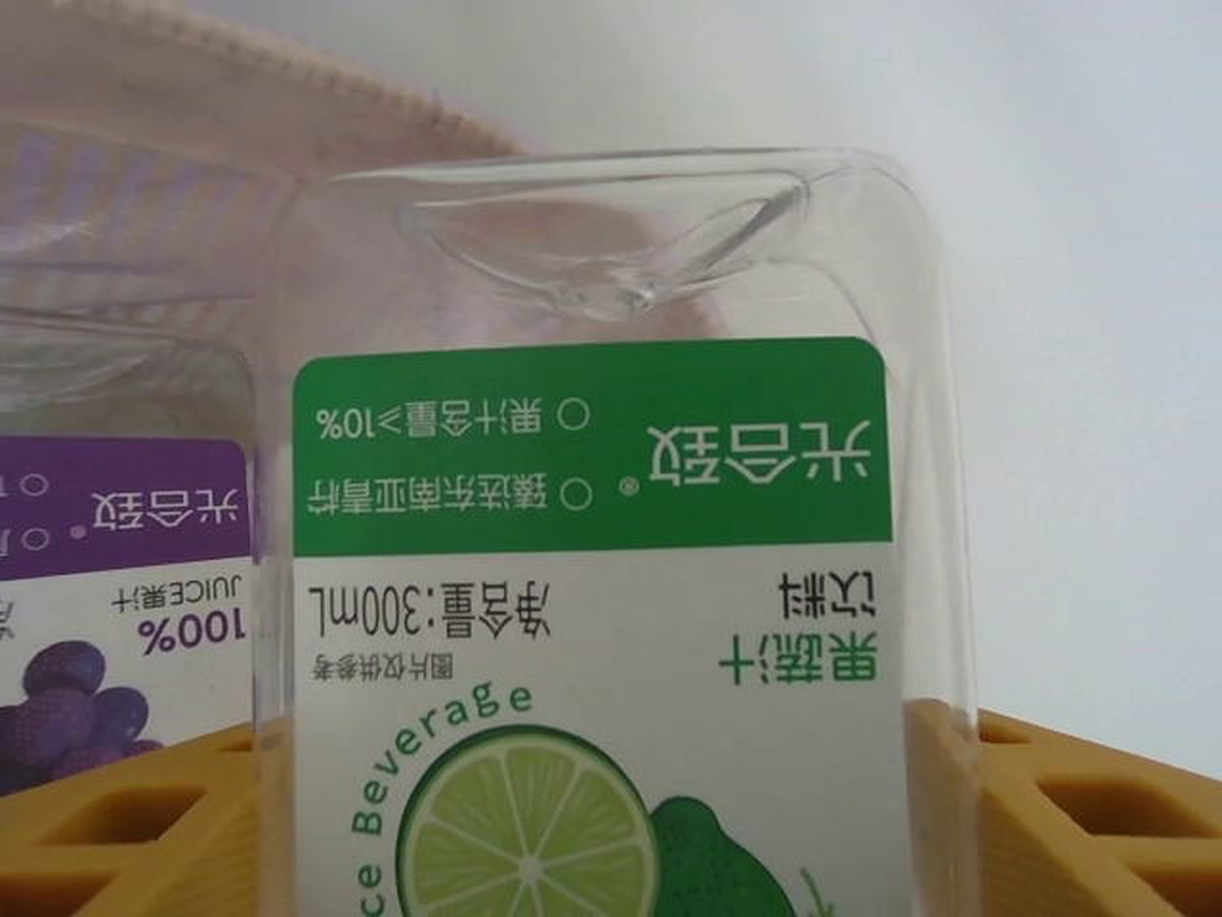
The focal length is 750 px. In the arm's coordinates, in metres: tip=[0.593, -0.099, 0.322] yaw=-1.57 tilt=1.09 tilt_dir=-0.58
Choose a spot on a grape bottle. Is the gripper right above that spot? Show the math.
Grape bottle: pixel (115, 612)
Where the gripper would land: (408, 748)
Gap right in the image ≈ -0.047 m
Gap up in the image ≈ 0.016 m
Image right, in the arm's axes = (cos(yaw), sin(yaw)) = (cos(-1.57), sin(-1.57)) = (0.001, -1.000)
Image up, in the arm's axes = (-sin(yaw), cos(yaw)) = (1.000, 0.001)
Move = gap right · image right + gap up · image up = -0.047 · (0.001, -1.000) + 0.016 · (1.000, 0.001) = (0.016, 0.047) m
Goal = tip + move = (0.593, -0.099) + (0.016, 0.047) = (0.609, -0.052) m
Distance to move = √(0.016² + 0.047²) = 0.050 m
Lined up (within 0.02 m)? 0.050 ≥ 0.02, so no
